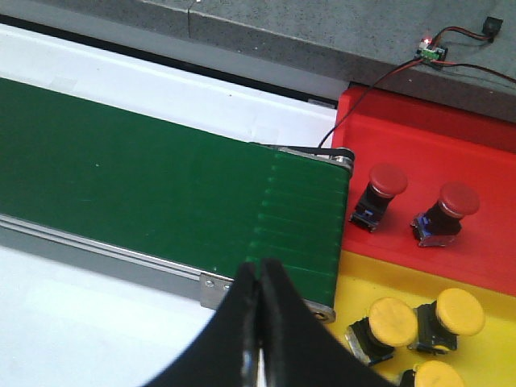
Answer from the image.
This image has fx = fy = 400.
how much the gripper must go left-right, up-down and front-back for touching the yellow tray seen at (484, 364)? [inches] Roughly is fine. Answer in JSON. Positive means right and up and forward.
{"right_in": 8, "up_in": -8, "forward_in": 8}
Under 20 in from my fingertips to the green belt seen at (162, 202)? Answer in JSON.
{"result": true}
